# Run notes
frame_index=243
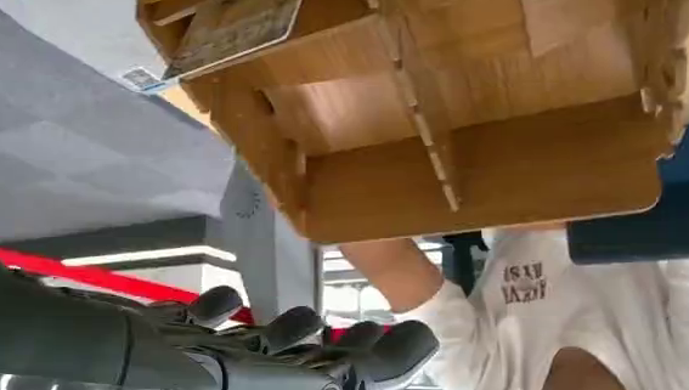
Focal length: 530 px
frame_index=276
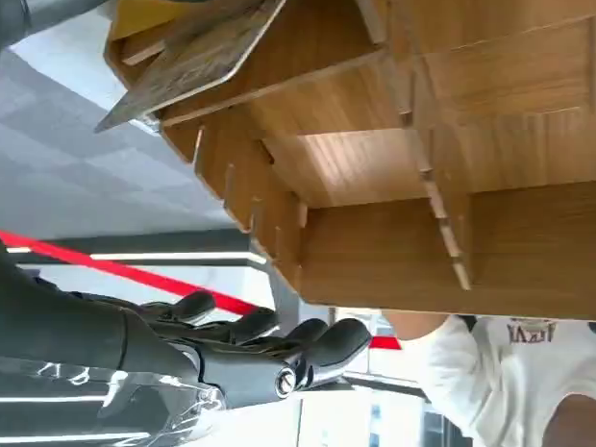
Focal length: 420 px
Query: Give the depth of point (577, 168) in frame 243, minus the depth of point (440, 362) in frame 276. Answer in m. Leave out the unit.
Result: -0.480
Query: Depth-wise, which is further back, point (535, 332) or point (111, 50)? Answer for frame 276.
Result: point (535, 332)
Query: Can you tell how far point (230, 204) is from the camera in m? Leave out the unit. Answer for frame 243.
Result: 1.562
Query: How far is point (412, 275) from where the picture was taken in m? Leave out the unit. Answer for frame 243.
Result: 0.799
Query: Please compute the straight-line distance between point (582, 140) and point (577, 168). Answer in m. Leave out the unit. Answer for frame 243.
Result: 0.016
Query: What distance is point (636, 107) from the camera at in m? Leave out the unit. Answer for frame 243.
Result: 0.288
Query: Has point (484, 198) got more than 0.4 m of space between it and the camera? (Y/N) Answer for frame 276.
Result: N.
